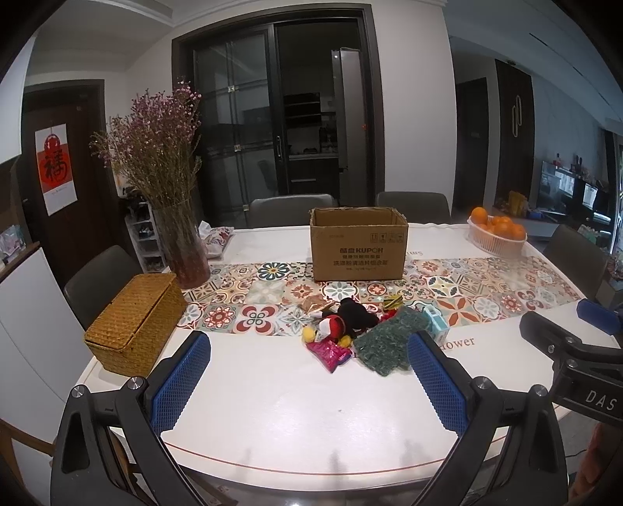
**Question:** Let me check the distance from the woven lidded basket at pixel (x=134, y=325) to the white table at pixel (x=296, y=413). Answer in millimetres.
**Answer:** 344 millimetres

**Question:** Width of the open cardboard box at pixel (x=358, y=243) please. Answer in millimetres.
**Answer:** 234 millimetres

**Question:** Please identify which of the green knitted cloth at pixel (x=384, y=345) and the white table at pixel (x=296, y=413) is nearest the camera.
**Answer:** The white table

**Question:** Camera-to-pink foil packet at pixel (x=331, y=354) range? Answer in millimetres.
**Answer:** 395 millimetres

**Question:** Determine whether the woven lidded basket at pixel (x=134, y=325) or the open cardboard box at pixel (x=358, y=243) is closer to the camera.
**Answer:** The woven lidded basket

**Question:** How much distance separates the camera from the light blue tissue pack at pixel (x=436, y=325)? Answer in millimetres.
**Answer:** 383 millimetres

